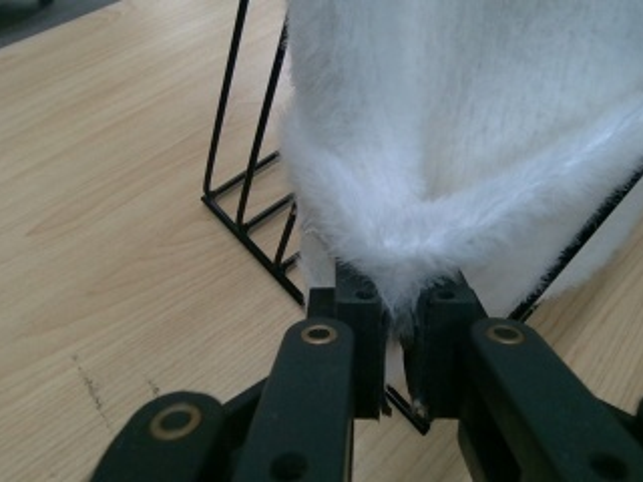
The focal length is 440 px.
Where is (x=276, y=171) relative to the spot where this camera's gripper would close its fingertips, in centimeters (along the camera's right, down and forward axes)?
(-4.1, -4.7, 13.9)

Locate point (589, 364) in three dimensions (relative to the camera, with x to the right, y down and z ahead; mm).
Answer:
(116, 54, 182)

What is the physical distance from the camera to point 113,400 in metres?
0.185

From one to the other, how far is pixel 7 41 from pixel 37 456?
5.401 ft

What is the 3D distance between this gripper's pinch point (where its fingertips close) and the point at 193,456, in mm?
70

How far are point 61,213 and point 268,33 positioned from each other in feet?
0.643

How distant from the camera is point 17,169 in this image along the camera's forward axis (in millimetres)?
262

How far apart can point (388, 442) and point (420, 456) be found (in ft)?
0.044

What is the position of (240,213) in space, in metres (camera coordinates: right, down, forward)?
(-0.041, -0.014, 0.222)

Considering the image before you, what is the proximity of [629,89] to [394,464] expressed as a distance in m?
0.147

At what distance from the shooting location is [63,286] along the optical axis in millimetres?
217

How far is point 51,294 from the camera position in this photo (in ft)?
0.704

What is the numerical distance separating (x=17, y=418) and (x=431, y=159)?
0.194 m

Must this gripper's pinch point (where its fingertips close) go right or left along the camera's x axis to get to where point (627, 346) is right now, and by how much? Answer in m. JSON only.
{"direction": "right", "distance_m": 0.121}

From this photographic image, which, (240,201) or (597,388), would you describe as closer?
(597,388)

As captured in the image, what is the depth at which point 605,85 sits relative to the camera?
91mm

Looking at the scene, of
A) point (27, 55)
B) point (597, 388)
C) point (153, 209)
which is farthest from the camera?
point (27, 55)

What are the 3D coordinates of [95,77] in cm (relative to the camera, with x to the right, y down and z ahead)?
(-15.7, -11.4, 30.9)

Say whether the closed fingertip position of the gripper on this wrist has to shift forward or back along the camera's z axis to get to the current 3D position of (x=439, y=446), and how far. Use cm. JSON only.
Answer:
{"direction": "forward", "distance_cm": 5.6}

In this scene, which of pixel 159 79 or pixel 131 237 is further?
pixel 159 79

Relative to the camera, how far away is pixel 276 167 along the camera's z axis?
9.98 inches

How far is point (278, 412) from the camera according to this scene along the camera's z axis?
5.5 centimetres

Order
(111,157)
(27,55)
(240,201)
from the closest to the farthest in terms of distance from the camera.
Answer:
(240,201)
(111,157)
(27,55)

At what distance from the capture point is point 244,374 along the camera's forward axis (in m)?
0.188

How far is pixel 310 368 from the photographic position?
0.209ft

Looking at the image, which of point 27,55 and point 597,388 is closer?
point 597,388

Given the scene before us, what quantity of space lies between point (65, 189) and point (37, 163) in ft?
0.103
